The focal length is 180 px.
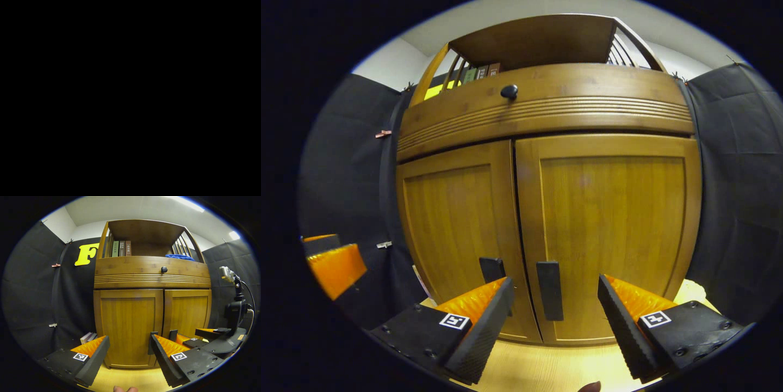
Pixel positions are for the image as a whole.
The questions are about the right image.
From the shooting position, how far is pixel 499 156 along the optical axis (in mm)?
248

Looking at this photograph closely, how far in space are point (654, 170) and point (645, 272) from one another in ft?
0.603

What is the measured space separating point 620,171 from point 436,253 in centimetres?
36.8

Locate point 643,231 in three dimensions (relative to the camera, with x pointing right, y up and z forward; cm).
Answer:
(16.9, -5.9, 19.7)

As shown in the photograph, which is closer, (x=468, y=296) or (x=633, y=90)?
(x=468, y=296)

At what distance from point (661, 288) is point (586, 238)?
0.629 feet

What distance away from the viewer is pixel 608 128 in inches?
7.90

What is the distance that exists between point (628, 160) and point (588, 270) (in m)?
0.191

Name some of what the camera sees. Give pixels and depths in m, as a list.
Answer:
- black handle (550, 290): 0.209 m

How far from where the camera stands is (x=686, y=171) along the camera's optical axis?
162mm

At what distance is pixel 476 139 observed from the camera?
25.9 cm

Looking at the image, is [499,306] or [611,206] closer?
[499,306]

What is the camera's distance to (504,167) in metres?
0.247

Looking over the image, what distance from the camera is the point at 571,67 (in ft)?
0.688

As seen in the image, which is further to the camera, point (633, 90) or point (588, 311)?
point (588, 311)

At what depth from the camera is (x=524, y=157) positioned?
23.6 cm

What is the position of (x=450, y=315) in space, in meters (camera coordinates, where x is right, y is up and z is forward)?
(-0.047, -0.076, 0.072)

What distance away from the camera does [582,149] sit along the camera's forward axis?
210mm
